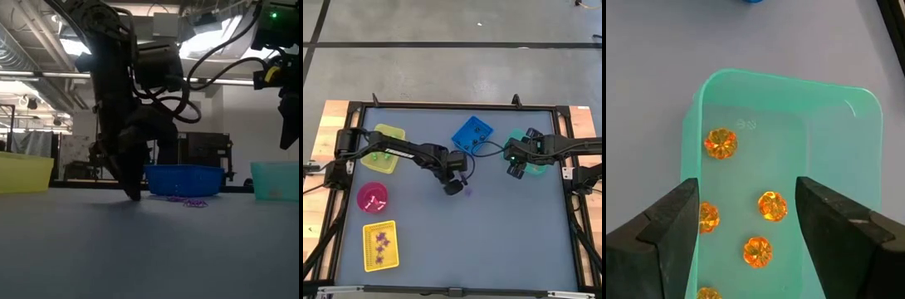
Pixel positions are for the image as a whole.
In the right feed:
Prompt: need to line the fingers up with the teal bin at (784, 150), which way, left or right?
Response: right

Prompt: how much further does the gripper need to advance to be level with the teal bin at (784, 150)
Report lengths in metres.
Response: 0.111

